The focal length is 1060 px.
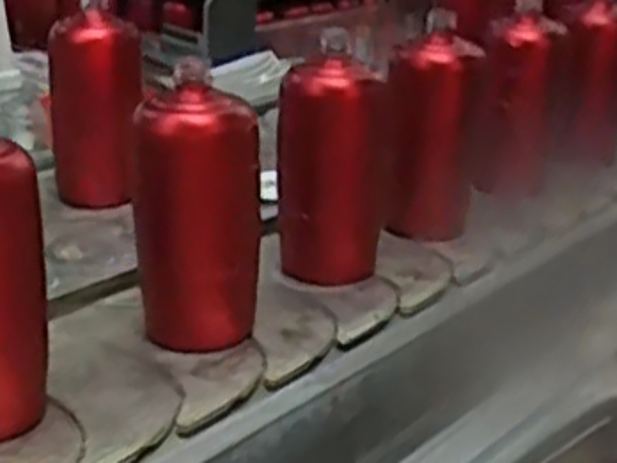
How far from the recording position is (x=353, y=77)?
777mm

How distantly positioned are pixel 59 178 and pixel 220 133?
358 millimetres

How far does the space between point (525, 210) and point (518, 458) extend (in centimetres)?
36.4

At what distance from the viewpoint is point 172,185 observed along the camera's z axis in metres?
0.666

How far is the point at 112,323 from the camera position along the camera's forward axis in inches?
28.58

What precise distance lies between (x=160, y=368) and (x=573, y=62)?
1.685ft

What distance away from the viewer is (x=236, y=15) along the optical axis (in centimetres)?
147.8

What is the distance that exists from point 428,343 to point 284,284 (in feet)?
0.415

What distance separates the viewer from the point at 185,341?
0.711 metres

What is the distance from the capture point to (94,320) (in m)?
0.723

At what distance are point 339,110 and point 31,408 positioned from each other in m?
0.309

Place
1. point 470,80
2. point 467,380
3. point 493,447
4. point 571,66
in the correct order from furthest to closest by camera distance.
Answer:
1. point 571,66
2. point 470,80
3. point 467,380
4. point 493,447

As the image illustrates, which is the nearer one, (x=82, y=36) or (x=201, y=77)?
(x=201, y=77)

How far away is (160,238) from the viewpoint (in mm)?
686

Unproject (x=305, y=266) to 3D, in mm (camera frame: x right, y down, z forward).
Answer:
(-2, 27, 809)

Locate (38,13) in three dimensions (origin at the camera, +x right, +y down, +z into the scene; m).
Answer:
(-0.597, -0.481, 2.318)

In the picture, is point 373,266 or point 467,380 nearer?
point 467,380

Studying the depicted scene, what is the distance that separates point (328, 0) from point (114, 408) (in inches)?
62.73

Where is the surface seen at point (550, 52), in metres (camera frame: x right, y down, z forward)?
(0.219, -0.162, 0.966)

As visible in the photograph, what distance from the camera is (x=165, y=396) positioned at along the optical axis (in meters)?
0.650

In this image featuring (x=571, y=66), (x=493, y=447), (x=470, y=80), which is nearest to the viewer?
(x=493, y=447)

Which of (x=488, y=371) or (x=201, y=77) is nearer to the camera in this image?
(x=201, y=77)

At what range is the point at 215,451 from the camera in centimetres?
58.2
